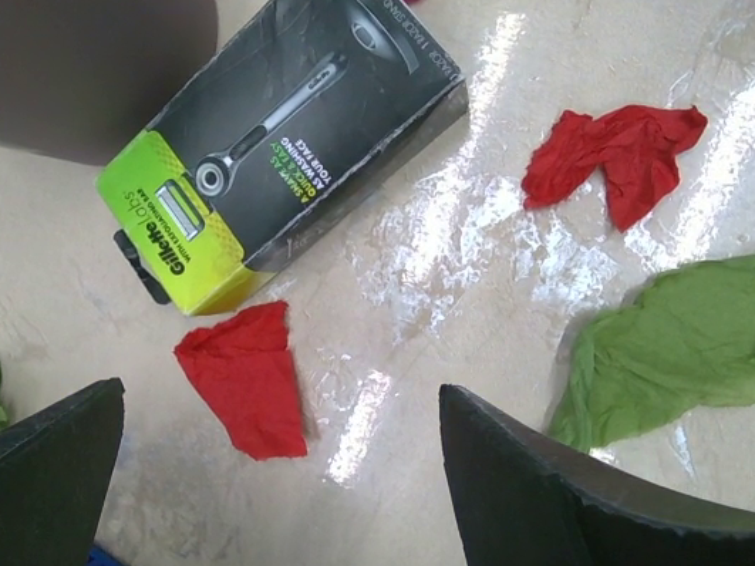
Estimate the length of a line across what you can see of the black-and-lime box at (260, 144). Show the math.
True size ≈ 19.9 cm
Endpoints: (128, 259), (411, 15)
Size in pixels = √((411 − 128)² + (259 − 15)²) = 374 px
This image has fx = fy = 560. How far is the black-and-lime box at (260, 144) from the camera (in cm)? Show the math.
Depth = focal length × true size ÷ size in pixels = 560 × 19.9 ÷ 374 = 29.8 cm
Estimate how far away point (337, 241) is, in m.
0.322
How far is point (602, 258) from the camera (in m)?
0.280
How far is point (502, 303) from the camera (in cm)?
29.5
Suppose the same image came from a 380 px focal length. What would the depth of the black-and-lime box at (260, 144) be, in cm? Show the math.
Depth = focal length × true size ÷ size in pixels = 380 × 19.9 ÷ 374 = 20.2 cm
